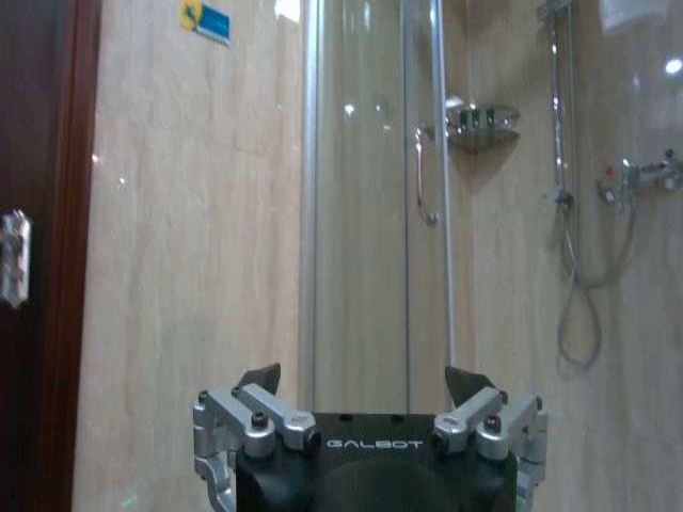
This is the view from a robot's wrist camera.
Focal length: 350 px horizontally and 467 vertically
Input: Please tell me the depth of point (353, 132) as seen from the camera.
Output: About 35.8 in.
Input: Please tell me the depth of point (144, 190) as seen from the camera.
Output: About 31.1 in.
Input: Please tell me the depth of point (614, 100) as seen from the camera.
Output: About 44.8 in.
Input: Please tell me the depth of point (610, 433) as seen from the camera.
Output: About 42.1 in.
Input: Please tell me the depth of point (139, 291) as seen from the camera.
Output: About 30.3 in.
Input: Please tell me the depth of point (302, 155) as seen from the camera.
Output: About 40.3 in.
